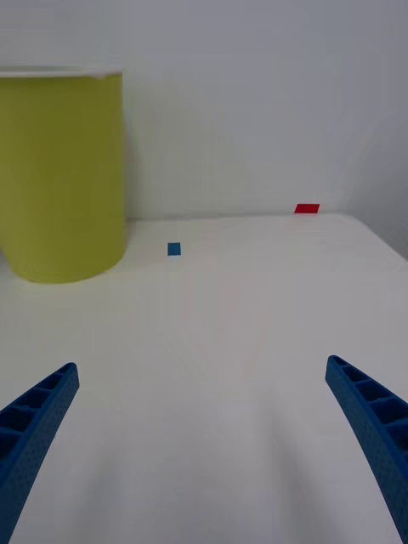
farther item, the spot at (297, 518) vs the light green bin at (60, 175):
light green bin at (60, 175)
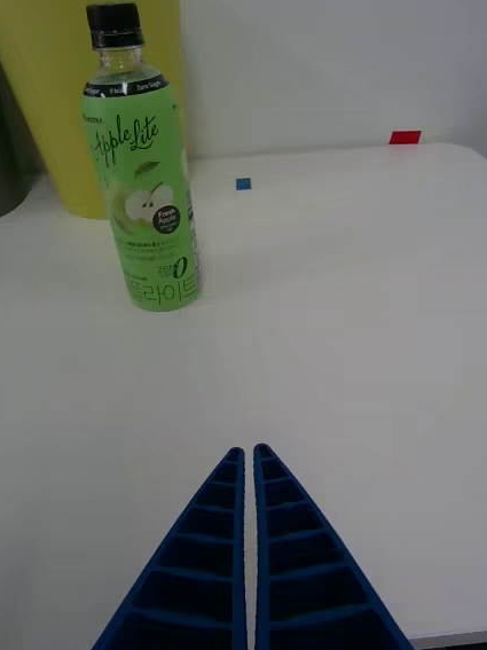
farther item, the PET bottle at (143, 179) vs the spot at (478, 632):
PET bottle at (143, 179)
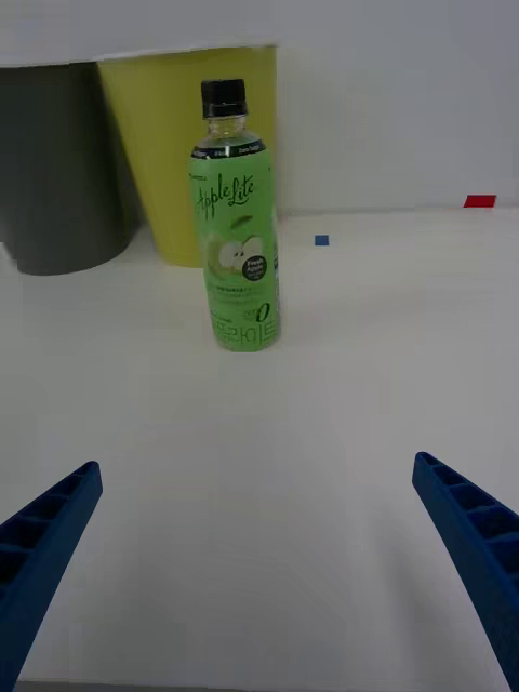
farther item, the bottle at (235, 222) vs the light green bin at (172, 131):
light green bin
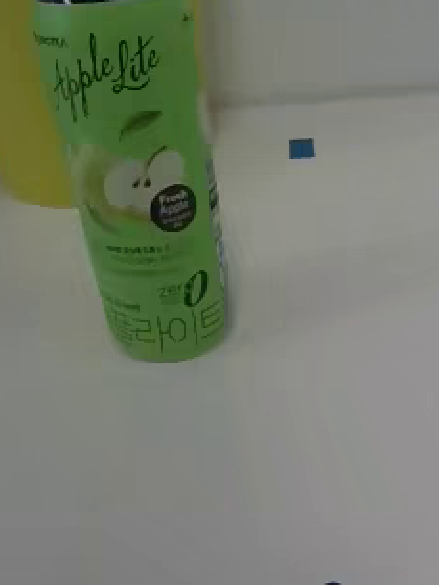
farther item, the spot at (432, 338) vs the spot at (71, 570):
spot at (432, 338)
